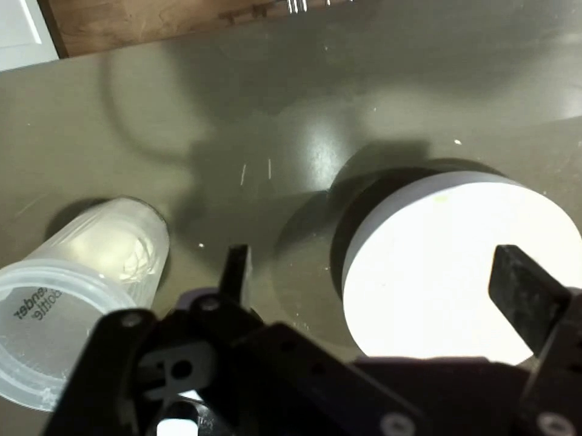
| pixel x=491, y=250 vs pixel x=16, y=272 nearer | pixel x=16, y=272 |
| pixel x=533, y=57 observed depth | 31.6 cm |
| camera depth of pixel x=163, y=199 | 34.9 cm |
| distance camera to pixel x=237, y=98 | 32.0 cm |
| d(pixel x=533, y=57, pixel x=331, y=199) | 17.5 cm |
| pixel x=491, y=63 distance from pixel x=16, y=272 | 32.6 cm |
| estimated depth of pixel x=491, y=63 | 31.7 cm |
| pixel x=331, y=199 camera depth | 35.5 cm |
